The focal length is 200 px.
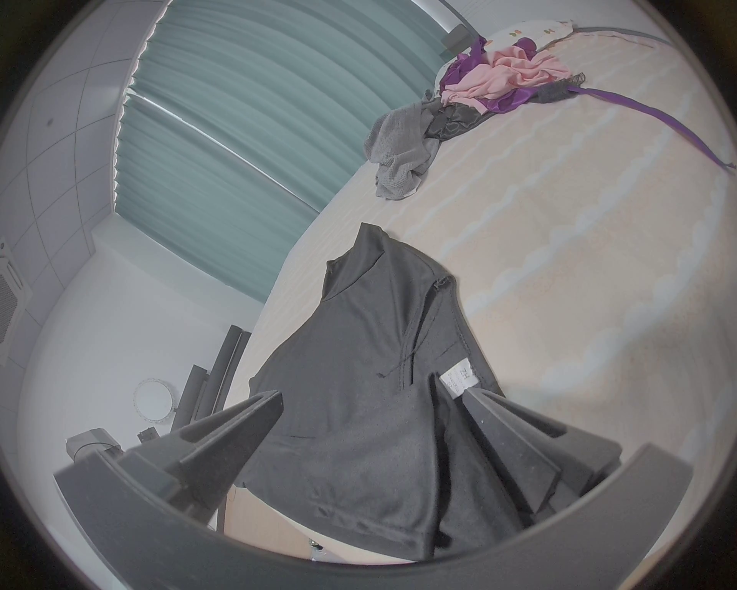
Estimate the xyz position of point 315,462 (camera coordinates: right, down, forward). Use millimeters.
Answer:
(-55, 175, 168)

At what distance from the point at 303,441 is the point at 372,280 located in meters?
0.223

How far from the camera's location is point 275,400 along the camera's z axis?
0.081m

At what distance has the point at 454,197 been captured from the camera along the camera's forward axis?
22.9cm

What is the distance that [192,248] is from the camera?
6.210 ft

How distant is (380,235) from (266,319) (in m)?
0.765

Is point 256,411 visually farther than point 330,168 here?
No

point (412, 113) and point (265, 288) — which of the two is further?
point (265, 288)

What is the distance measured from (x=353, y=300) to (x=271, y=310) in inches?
27.61

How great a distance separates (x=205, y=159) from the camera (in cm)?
124.1

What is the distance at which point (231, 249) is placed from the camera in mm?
1981

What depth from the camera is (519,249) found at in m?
0.132

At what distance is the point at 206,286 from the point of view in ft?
6.927

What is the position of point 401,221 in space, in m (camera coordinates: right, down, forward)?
(0.053, -0.118, 0.304)

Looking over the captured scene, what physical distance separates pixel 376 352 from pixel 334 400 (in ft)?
0.250

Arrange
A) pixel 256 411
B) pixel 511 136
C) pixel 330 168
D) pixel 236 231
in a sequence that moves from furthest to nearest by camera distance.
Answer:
1. pixel 236 231
2. pixel 330 168
3. pixel 511 136
4. pixel 256 411

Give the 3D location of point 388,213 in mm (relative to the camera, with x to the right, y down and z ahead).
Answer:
(39, -155, 360)

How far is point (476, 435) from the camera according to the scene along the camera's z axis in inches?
3.69

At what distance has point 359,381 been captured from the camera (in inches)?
7.64

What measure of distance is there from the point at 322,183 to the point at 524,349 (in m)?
1.760

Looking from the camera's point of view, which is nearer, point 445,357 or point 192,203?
point 445,357

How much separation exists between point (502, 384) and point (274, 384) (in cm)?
40.3

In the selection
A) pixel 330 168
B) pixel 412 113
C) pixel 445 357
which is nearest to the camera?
pixel 445 357
